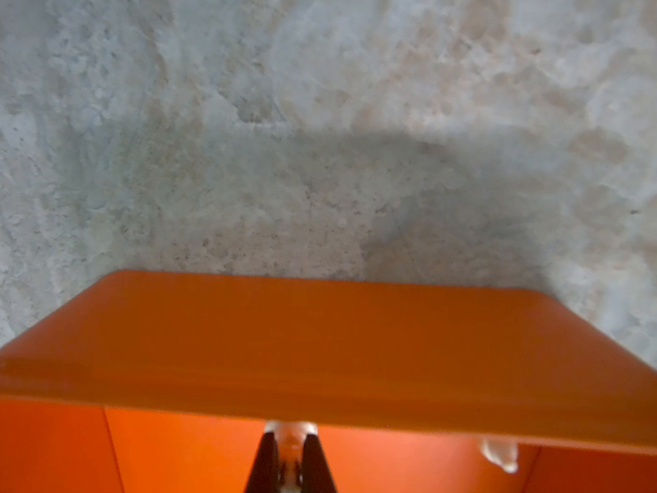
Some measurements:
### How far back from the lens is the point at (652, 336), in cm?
12.7

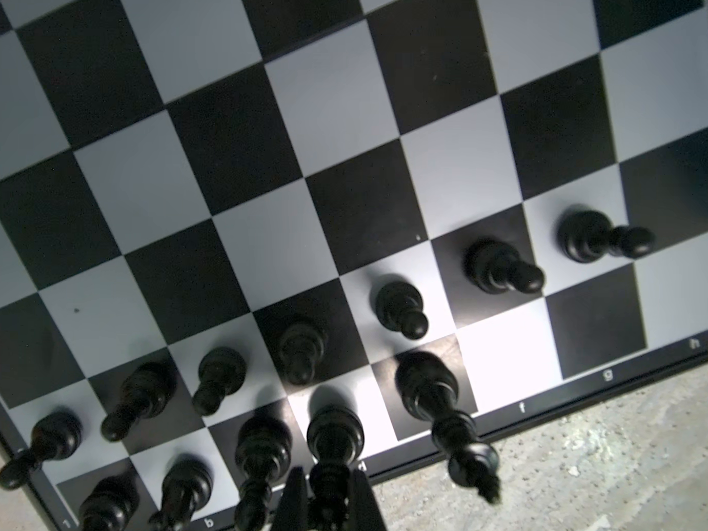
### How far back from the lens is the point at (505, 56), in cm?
11.0

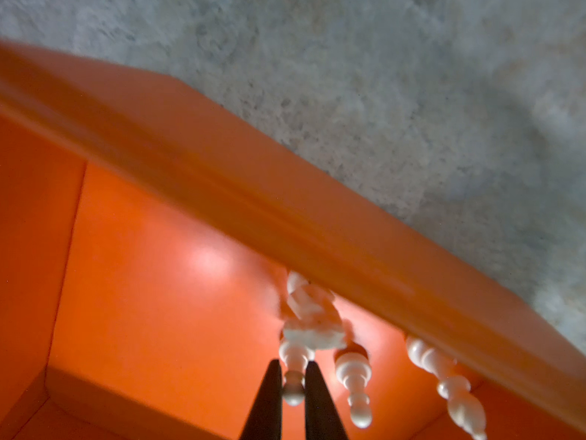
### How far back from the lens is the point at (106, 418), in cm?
13.9

